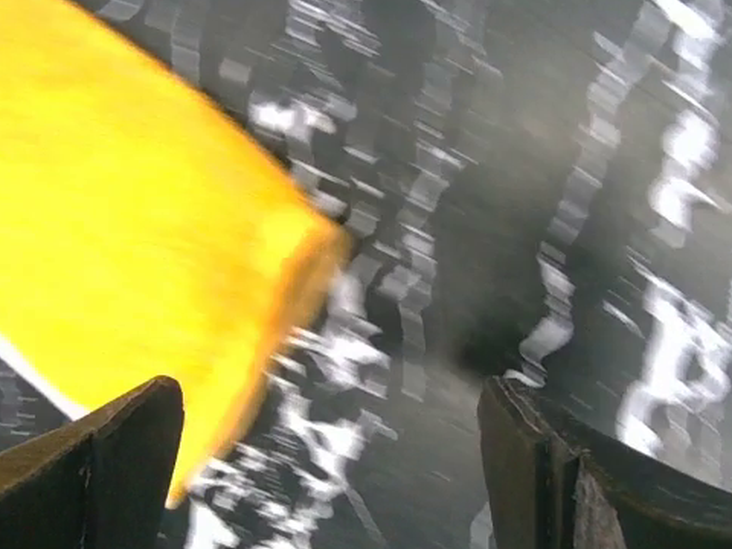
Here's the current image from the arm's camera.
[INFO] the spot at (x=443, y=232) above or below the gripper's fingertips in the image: above
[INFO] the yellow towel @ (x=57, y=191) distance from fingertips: 6.2 inches
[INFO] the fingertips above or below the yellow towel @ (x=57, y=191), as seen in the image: below
